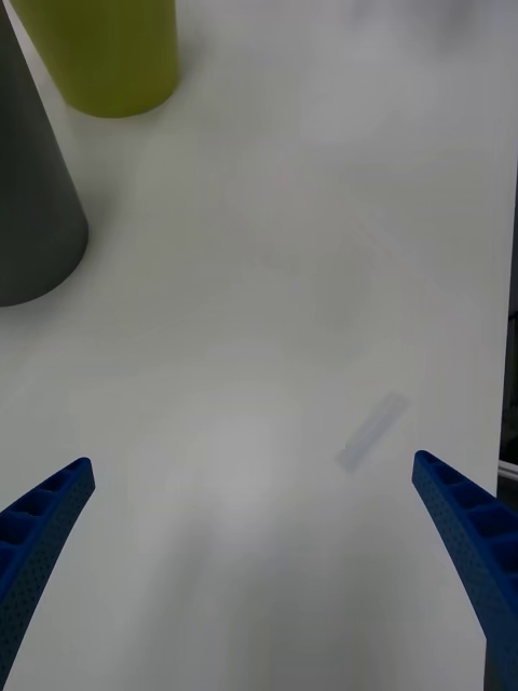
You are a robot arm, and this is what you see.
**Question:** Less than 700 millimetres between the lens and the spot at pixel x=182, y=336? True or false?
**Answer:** true

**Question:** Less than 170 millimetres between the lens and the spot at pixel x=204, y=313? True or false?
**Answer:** false

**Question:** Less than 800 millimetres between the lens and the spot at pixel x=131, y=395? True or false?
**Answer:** true

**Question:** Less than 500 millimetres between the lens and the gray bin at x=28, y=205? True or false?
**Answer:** true

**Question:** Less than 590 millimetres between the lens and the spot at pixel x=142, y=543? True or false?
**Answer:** true

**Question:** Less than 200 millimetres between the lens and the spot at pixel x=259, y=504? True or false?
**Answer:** false

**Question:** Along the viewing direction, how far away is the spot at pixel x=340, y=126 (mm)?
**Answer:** about 519 millimetres

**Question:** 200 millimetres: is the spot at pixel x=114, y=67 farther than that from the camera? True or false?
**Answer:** true

